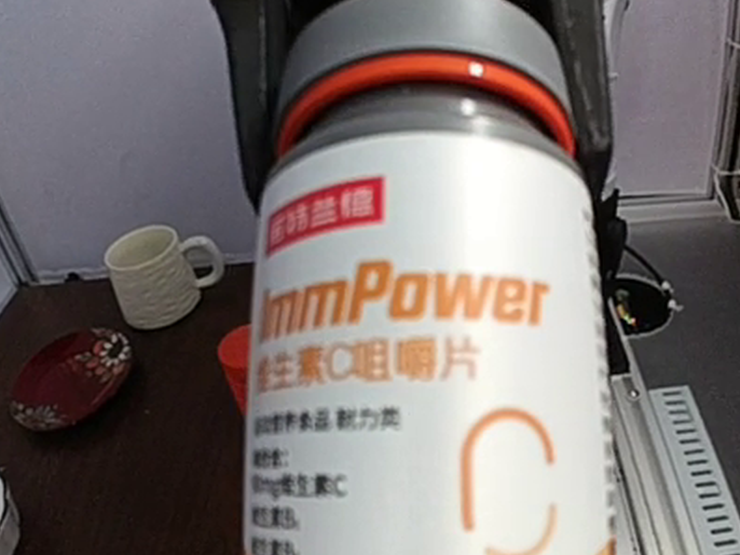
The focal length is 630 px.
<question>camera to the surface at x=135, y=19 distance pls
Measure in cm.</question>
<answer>About 67.2 cm from the camera.</answer>
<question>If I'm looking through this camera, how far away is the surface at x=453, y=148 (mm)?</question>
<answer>Roughly 75 mm from the viewpoint.</answer>
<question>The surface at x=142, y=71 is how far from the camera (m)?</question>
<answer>I'd estimate 0.709 m.</answer>
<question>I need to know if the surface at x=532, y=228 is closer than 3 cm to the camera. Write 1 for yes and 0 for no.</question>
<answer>0</answer>
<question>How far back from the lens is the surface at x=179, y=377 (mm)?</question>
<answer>Estimated at 629 mm.</answer>
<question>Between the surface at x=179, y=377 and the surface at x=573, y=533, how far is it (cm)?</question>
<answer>Best guess: 61.2 cm.</answer>
